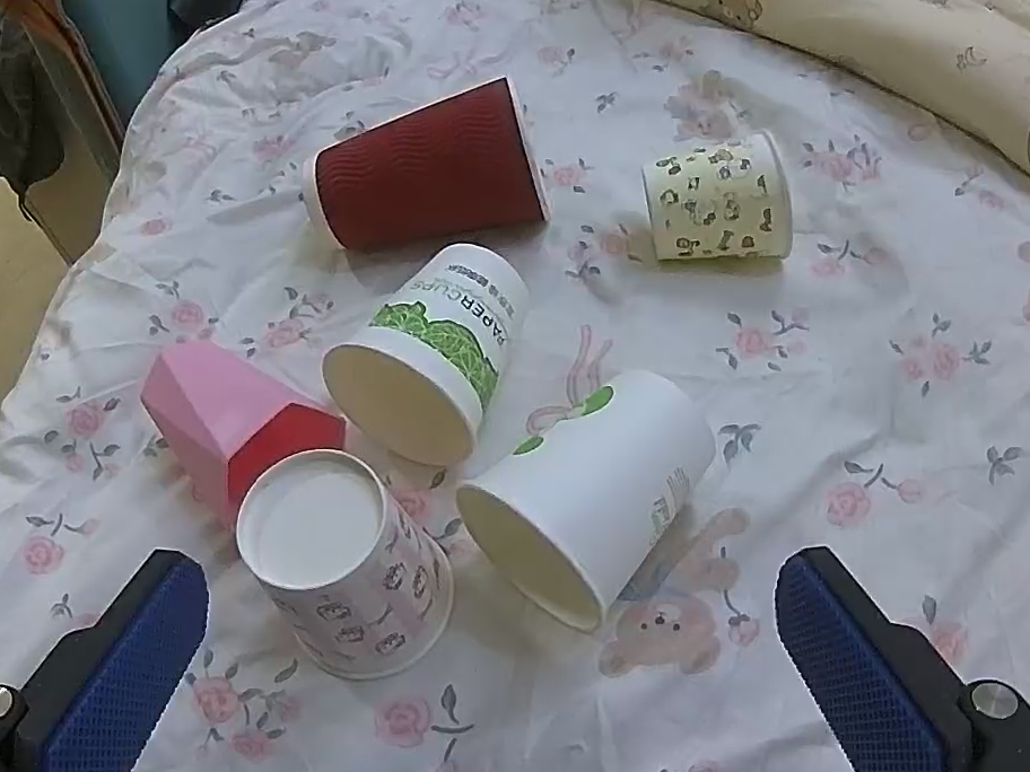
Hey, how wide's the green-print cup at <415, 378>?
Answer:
6.0 centimeters
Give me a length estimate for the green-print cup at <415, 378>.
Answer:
9.7 centimeters
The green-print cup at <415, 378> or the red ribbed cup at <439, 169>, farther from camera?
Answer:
the red ribbed cup
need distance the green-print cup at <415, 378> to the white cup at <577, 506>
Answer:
8.4 centimeters
